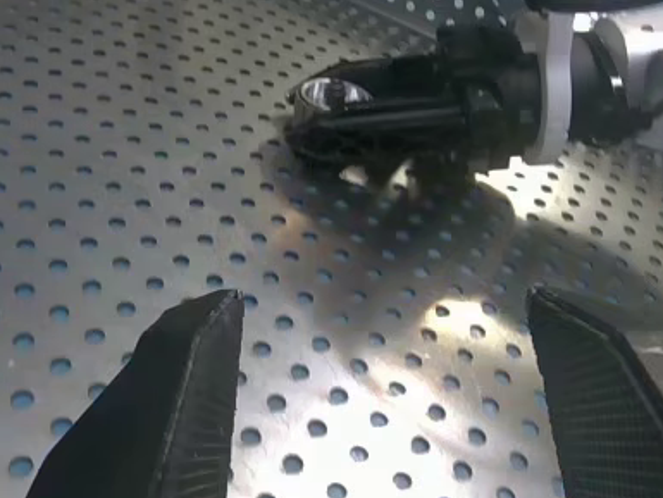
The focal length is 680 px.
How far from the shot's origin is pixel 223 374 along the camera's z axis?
92 millimetres

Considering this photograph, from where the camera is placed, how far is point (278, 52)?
368 mm

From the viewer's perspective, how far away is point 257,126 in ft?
1.02

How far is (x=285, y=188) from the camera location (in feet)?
0.93

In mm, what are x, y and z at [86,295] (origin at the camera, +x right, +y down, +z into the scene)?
(-79, 15, 216)

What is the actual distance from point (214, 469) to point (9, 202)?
188mm

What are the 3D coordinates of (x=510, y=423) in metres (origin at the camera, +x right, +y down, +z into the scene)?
(0.058, 0.057, 0.221)

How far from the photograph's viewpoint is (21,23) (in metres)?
0.33

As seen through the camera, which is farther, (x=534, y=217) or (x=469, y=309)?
(x=534, y=217)

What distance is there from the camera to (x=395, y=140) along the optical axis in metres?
0.29

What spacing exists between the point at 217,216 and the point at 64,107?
0.09 meters

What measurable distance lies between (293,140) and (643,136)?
0.15m

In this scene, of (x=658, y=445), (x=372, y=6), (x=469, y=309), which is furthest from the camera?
(x=372, y=6)

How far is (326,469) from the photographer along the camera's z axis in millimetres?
192

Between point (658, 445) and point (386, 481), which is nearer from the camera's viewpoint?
point (658, 445)

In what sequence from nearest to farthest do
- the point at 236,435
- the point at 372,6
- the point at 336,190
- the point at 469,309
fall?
the point at 236,435, the point at 469,309, the point at 336,190, the point at 372,6

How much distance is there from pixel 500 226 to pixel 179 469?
25.2 centimetres

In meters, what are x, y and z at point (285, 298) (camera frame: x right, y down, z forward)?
(-0.016, 0.018, 0.237)

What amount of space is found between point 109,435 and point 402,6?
1.358 feet

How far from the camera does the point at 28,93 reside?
285 millimetres

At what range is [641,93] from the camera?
0.29 meters

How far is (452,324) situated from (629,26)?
15.2 cm

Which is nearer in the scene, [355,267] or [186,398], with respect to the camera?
[186,398]
